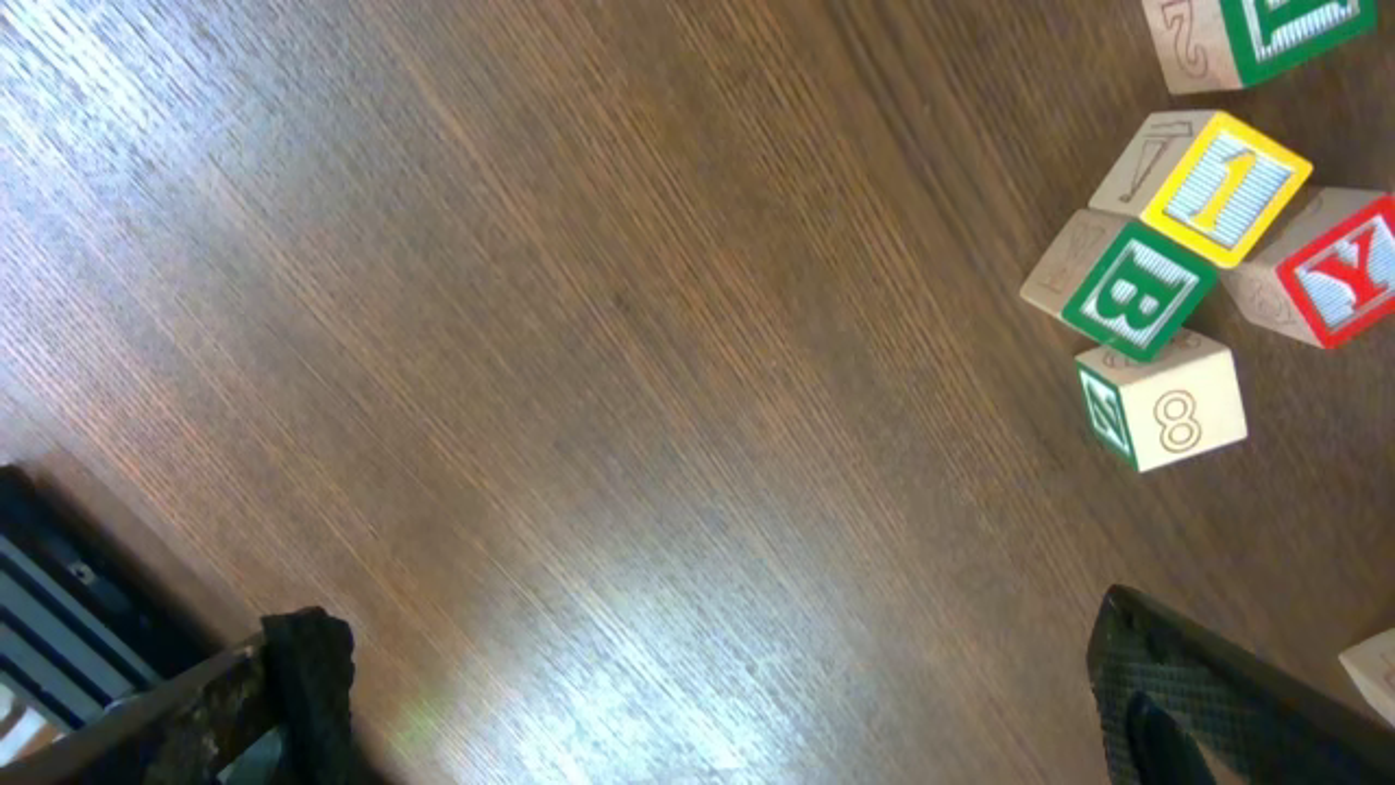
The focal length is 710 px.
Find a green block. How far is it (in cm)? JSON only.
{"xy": [1149, 280], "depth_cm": 18.6}
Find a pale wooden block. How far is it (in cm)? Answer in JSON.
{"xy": [1165, 404], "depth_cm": 19.7}
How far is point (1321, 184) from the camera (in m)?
0.20
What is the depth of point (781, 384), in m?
0.23
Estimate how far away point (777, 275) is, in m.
0.22
